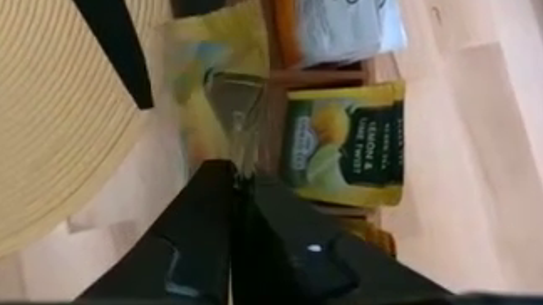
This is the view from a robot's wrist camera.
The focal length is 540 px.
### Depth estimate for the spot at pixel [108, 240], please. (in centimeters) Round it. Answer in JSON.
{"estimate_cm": 33}

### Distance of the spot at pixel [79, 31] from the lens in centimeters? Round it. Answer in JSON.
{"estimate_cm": 33}

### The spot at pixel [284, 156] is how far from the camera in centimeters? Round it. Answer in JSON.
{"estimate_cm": 34}

